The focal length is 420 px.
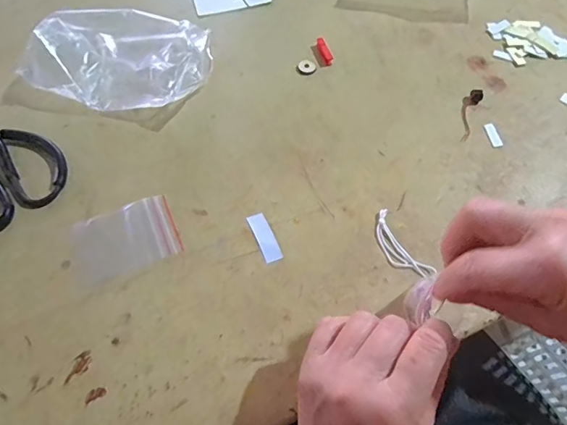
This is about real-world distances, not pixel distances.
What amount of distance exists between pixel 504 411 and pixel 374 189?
30.6 centimetres

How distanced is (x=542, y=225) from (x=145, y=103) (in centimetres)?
36.5

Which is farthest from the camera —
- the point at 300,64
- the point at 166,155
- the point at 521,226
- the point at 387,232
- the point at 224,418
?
the point at 300,64

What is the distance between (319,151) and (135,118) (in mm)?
187

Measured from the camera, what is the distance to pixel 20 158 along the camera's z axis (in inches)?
16.04

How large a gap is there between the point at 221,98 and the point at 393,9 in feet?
0.81

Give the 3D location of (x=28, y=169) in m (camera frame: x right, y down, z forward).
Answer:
(-0.232, -0.039, 0.403)

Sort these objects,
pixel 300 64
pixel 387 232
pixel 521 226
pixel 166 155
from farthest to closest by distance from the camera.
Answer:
pixel 300 64 > pixel 166 155 > pixel 387 232 > pixel 521 226

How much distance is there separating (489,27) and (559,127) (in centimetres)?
15.5

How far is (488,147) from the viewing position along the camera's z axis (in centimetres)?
41.3

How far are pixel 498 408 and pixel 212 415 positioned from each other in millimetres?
347

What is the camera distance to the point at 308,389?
251 mm

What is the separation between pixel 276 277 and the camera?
354mm

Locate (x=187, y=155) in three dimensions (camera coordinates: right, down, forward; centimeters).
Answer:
(-9.1, -5.5, 41.5)

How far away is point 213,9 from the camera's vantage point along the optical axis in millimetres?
510

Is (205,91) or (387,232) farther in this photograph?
(205,91)

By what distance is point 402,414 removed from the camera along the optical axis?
8.47 inches

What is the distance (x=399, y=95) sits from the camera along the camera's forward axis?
1.467 feet

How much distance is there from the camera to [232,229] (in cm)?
37.5

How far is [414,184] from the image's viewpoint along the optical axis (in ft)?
1.30

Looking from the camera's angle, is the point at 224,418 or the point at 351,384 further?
the point at 224,418

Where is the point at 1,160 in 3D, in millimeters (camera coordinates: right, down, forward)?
(-259, -48, 407)

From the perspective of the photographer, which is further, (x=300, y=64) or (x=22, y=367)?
(x=300, y=64)
